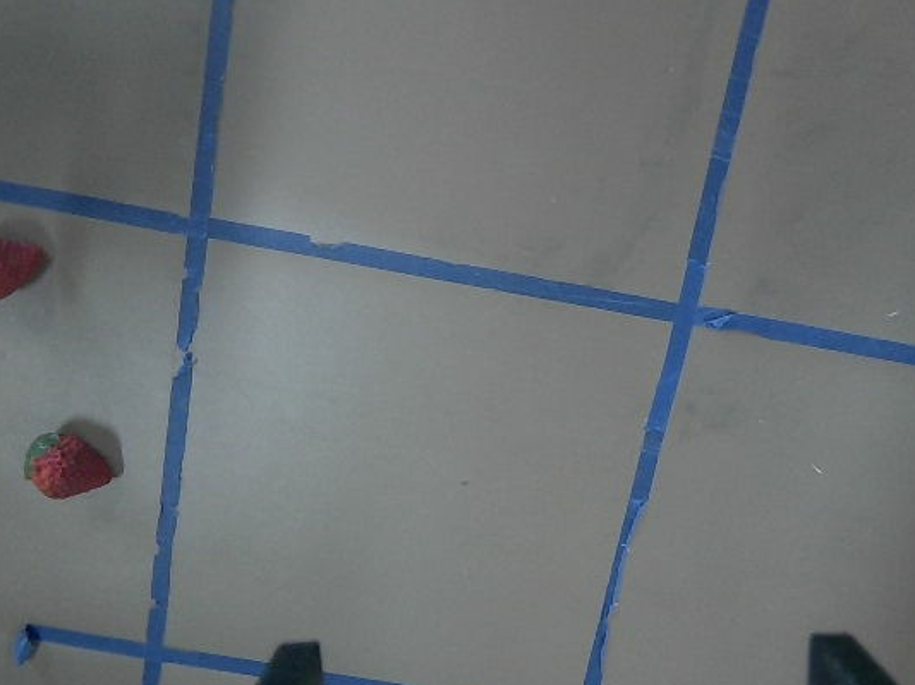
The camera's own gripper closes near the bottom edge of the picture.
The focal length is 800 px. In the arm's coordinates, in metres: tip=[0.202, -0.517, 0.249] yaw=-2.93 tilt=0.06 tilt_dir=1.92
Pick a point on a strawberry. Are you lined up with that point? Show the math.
Strawberry: at (64, 469)
Spot straight below the gripper: (524, 403)
Offset right in the image ~ -0.225 m
Offset up in the image ~ -0.021 m
Image right, in the arm's axes = (cos(yaw), sin(yaw)) = (cos(-2.93), sin(-2.93)) = (-0.978, -0.210)
Image up, in the arm's axes = (-sin(yaw), cos(yaw)) = (0.210, -0.978)
Move = offset right * image right + offset up * image up = -0.225 * (-0.978, -0.210) + (-0.021) * (0.210, -0.978) = (0.216, 0.068) m
Goal = tip + move = (0.202, -0.517) + (0.216, 0.068) = (0.418, -0.449) m
Length of the move = sqrt(0.216**2 + 0.068**2) = 0.226 m
Lined up (within 0.02 m)? 0.226 >= 0.02, so no
